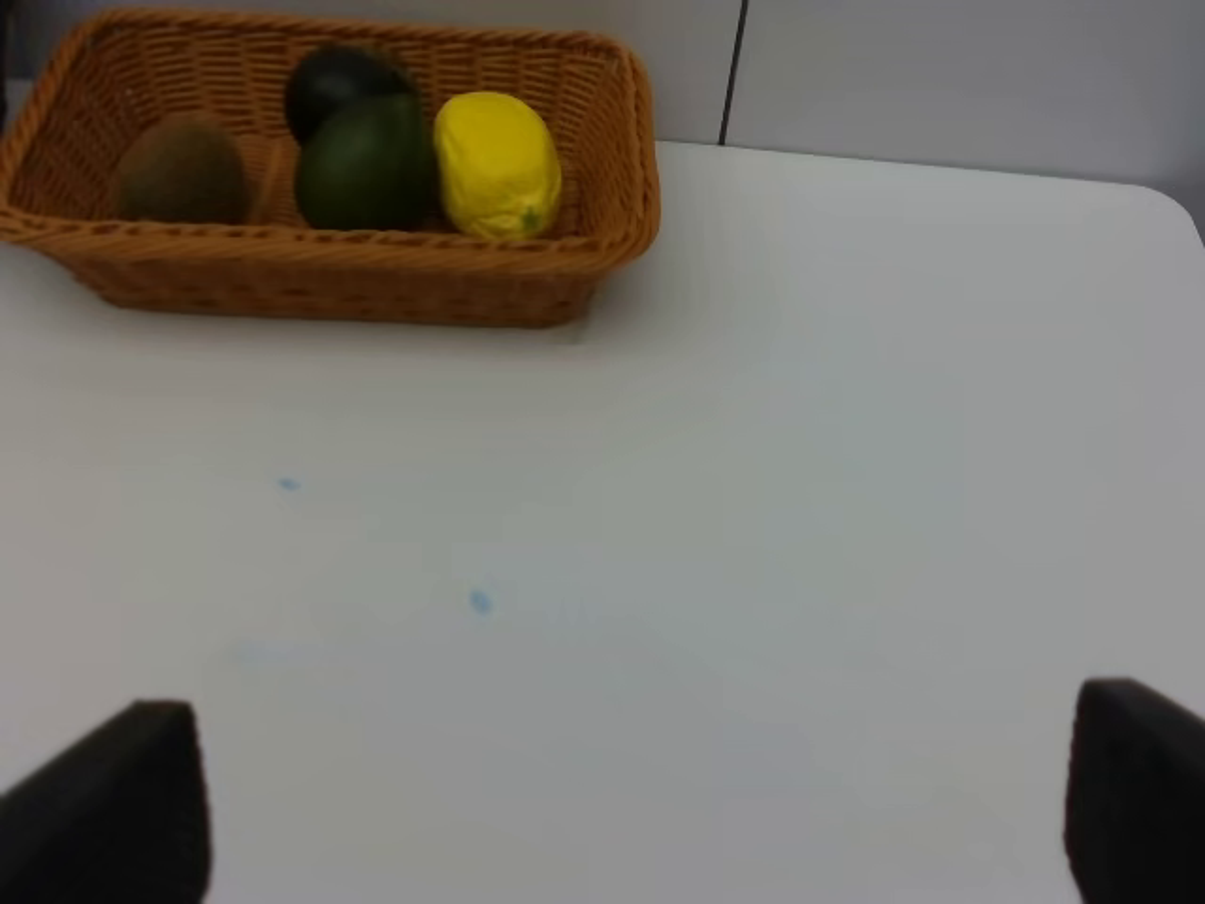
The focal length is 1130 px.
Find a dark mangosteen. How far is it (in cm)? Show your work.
Location: (341, 80)
Opposite edges: (284, 108), (387, 58)
Size in the image = √((387 - 284)² + (108 - 58)²) = 114 px
Actual size ≈ 5.8 cm
Distance = focal length × actual size / size in the image = 1130 × 5.8 / 114 = 57.5 cm
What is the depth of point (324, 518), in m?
0.476
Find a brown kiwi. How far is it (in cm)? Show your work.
Location: (179, 176)
Opposite edges: (117, 169), (245, 169)
Size in the image = 245 - 117 = 128 px
Actual size ≈ 5.9 cm
Distance = focal length × actual size / size in the image = 1130 × 5.9 / 128 = 52.1 cm
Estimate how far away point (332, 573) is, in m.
0.457
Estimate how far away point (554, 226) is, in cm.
61.6
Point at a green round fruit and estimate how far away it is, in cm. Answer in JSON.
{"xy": [369, 162], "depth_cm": 52.4}
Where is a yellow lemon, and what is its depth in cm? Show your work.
Location: (499, 168)
Opposite edges: (441, 174), (557, 158)
Size in the image = √((557 - 441)² + (174 - 158)²) = 117 px
Actual size ≈ 5.8 cm
Distance = focal length × actual size / size in the image = 1130 × 5.8 / 117 = 56.0 cm
